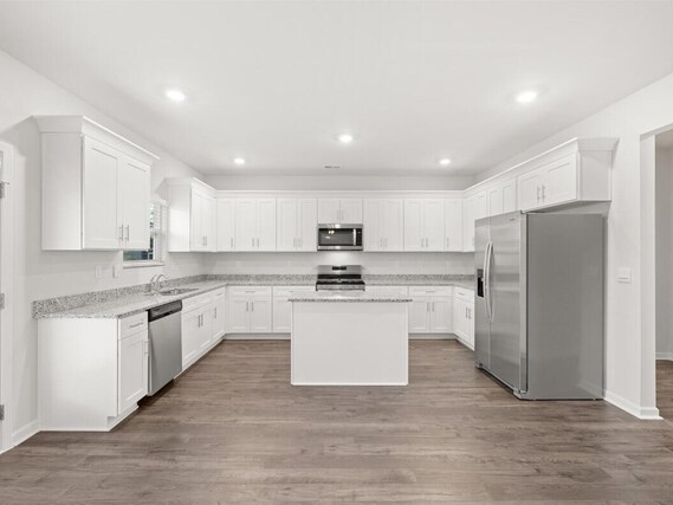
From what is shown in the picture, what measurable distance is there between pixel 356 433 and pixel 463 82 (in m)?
3.01

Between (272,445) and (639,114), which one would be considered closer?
(272,445)

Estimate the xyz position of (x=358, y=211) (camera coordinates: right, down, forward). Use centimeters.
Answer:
(39, -73, 655)

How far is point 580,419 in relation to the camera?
10.7 feet

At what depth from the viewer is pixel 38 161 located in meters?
2.95

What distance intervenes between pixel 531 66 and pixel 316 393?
3488 millimetres

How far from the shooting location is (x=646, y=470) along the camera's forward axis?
2.51 m

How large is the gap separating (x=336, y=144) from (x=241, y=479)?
391 centimetres

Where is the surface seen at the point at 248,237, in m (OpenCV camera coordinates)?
(-1.54, -0.27, 6.49)

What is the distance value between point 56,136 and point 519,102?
407 centimetres

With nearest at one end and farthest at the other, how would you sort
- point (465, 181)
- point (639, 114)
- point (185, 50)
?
point (185, 50)
point (639, 114)
point (465, 181)

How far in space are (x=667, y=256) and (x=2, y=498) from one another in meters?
7.14

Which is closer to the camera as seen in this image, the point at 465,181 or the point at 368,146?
the point at 368,146

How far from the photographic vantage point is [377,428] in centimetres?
304

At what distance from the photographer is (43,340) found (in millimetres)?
2929

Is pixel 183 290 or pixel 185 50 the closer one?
pixel 185 50

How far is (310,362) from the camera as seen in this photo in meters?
4.11

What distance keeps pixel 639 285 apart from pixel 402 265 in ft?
12.6

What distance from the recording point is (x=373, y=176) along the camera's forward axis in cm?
689

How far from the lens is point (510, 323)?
394cm

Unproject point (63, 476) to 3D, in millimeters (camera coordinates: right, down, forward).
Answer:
(-1769, 1446, 2373)

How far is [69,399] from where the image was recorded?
296 cm

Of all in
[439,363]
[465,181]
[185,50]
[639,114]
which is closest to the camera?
[185,50]
